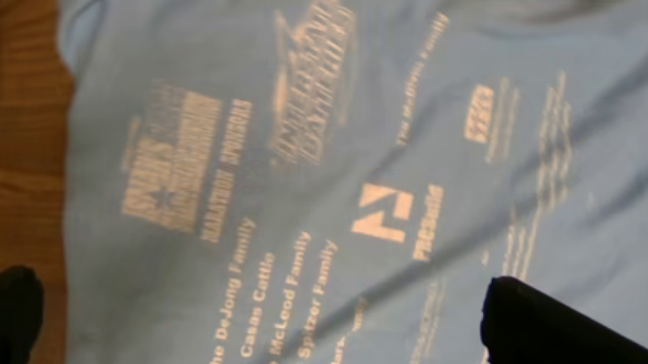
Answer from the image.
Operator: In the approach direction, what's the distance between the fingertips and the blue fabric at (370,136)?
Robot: 22.6 cm.
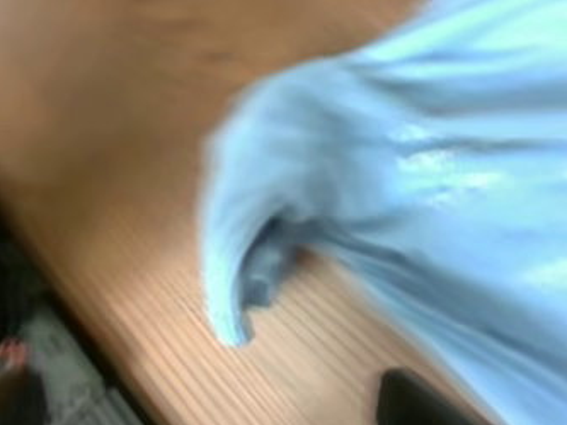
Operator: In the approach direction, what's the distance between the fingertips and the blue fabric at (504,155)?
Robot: 17.2 cm.
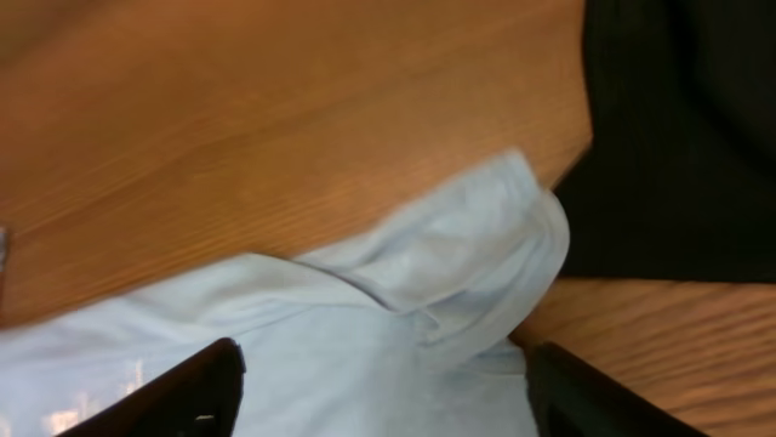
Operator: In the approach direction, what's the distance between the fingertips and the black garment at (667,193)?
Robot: 10.7 cm.
